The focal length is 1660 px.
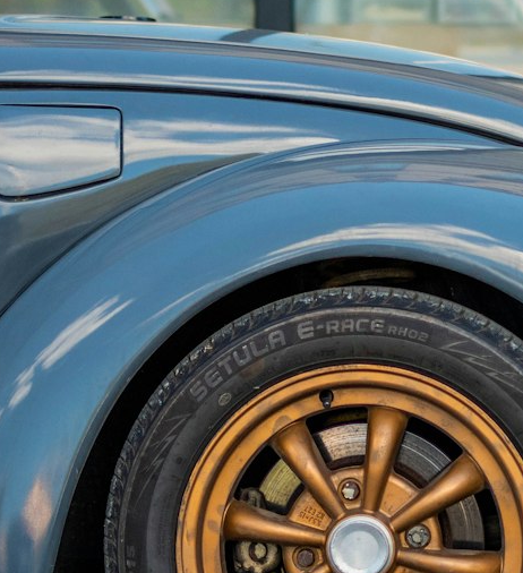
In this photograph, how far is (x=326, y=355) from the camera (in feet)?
8.13

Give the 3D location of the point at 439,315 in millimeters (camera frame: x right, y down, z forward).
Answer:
(267, 43, 2475)

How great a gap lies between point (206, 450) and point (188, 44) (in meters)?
0.69

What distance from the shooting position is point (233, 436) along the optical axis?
250cm

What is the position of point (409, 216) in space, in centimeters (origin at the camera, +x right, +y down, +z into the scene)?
(22, -10, 248)

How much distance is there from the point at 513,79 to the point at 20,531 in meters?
1.18

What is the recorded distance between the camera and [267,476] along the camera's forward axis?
8.52 feet

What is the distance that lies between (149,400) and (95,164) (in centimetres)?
38

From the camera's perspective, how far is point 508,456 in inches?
96.5

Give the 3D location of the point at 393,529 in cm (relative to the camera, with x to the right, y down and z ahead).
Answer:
(20, 37, 250)

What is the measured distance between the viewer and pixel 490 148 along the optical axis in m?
2.64

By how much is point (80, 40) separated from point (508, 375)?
0.90 meters

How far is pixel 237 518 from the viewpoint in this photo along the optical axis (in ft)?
8.26

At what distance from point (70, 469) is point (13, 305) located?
28 centimetres

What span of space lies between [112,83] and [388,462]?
29.0 inches

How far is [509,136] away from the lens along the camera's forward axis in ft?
8.86

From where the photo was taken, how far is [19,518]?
2.47 m

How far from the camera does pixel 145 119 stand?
8.61 ft
